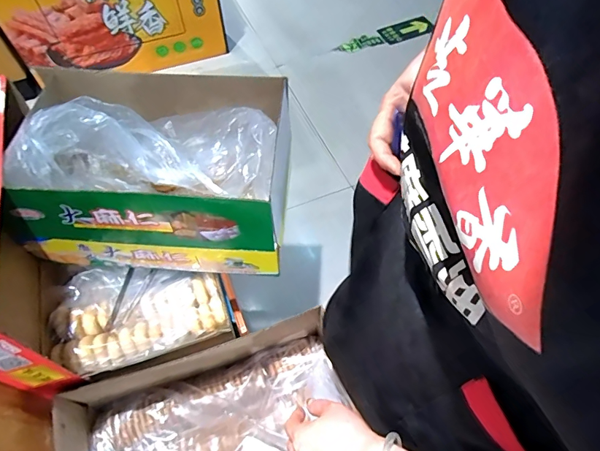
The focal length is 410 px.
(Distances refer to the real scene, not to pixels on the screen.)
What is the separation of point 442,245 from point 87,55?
186.2 centimetres

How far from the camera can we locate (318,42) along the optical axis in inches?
89.13

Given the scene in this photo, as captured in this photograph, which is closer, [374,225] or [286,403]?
[374,225]

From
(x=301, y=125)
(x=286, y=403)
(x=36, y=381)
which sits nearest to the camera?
(x=36, y=381)

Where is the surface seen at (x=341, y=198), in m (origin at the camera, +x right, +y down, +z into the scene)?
(0.155, -0.100, 1.513)

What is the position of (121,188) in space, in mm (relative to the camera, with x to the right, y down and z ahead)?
(-331, -69, 746)

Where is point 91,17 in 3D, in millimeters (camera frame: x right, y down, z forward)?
(-812, -807, 1573)

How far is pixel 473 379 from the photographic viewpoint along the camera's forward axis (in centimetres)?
32.0

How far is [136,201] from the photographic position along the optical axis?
0.621 meters

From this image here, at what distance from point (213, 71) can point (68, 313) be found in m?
1.474

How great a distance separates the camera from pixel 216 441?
75.9 cm

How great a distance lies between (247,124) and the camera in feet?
2.434

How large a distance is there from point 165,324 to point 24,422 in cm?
25.4

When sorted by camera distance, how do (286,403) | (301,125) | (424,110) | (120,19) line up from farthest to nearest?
(120,19)
(301,125)
(286,403)
(424,110)

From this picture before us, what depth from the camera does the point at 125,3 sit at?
1.594 m

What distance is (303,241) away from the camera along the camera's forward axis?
4.595 feet

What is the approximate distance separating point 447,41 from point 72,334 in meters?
0.793

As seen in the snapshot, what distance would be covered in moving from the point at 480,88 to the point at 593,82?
54 millimetres

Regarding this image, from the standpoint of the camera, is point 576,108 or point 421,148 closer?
point 576,108

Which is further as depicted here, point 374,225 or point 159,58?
point 159,58

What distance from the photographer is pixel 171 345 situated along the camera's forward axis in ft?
2.379

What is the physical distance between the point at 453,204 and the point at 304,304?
1.183 m

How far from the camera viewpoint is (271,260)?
0.771 metres
